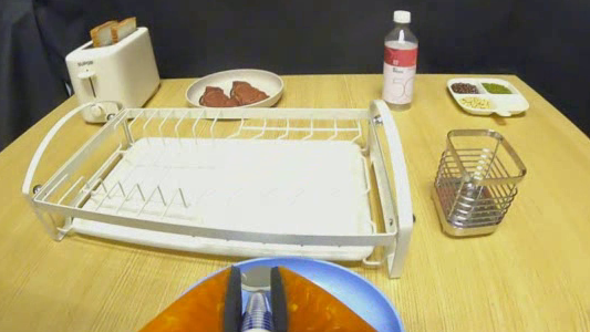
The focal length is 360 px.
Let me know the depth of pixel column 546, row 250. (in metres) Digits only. 0.320
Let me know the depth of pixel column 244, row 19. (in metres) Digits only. 0.797
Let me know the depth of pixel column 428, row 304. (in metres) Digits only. 0.292
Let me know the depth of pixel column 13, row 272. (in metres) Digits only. 0.317
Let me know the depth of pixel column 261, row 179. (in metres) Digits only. 0.468
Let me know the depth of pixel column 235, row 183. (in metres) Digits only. 0.462
